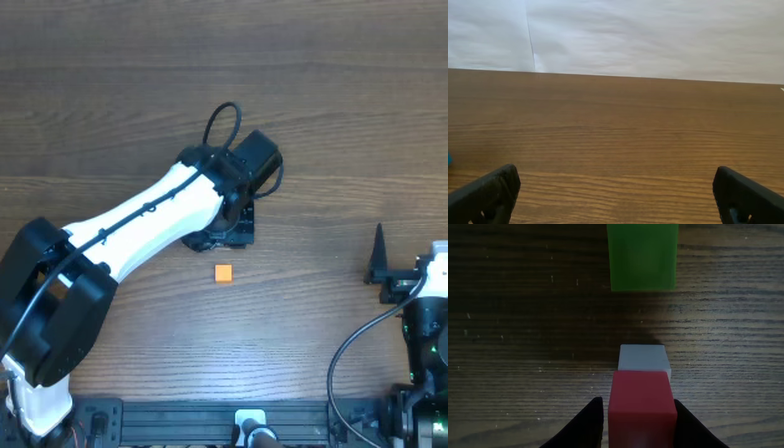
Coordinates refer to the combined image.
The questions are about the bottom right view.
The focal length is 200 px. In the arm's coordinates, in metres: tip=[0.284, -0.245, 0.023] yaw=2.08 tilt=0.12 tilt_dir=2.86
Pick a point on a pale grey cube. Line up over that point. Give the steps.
Pale grey cube: pixel (644, 359)
Where the gripper would land: (633, 411)
Offset right in the image ≈ 0.006 m
Offset up in the image ≈ 0.019 m
Image right, in the arm's axes = (cos(yaw), sin(yaw)) = (cos(2.08), sin(2.08)) = (-0.487, 0.873)
Image up, in the arm's axes = (-sin(yaw), cos(yaw)) = (-0.873, -0.487)
Move = offset right × image right + offset up × image up = 0.006 × (-0.487, 0.873) + 0.019 × (-0.873, -0.487) = (-0.020, -0.004) m
Target = tip + move = (0.284, -0.245) + (-0.020, -0.004) = (0.264, -0.249) m
Length of the move = √((-0.020)² + (-0.004)²) = 0.02040 m
Lined up before the move (within 0.02 m)? 0.02040 ≥ 0.02, so no
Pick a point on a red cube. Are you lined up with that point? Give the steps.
Red cube: pixel (642, 401)
Where the gripper would land: (633, 411)
Offset right in the image ≈ 0.003 m
Offset up in the image ≈ 0.016 m
Image right, in the arm's axes = (cos(yaw), sin(yaw)) = (cos(2.08), sin(2.08)) = (-0.487, 0.873)
Image up, in the arm's axes = (-sin(yaw), cos(yaw)) = (-0.873, -0.487)
Move = offset right × image right + offset up × image up = 0.003 × (-0.487, 0.873) + 0.016 × (-0.873, -0.487) = (-0.015, -0.005) m
Target = tip + move = (0.284, -0.245) + (-0.015, -0.005) = (0.269, -0.250) m
Length of the move = √((-0.015)² + (-0.005)²) = 0.016 m
Lined up (within 0.02 m)? 0.016 < 0.02, so yes
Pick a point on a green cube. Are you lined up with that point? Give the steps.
Green cube: pixel (643, 255)
Where the gripper would land: (633, 411)
Offset right in the image ≈ 0.005 m
Offset up in the image ≈ 0.070 m
Image right, in the arm's axes = (cos(yaw), sin(yaw)) = (cos(2.08), sin(2.08)) = (-0.487, 0.873)
Image up, in the arm's axes = (-sin(yaw), cos(yaw)) = (-0.873, -0.487)
Move = offset right × image right + offset up × image up = 0.005 × (-0.487, 0.873) + 0.070 × (-0.873, -0.487) = (-0.064, -0.030) m
Target = tip + move = (0.284, -0.245) + (-0.064, -0.030) = (0.220, -0.275) m
Length of the move = √((-0.064)² + (-0.030)²) = 0.071 m
Lined up (within 0.02 m)? 0.071 ≥ 0.02, so no
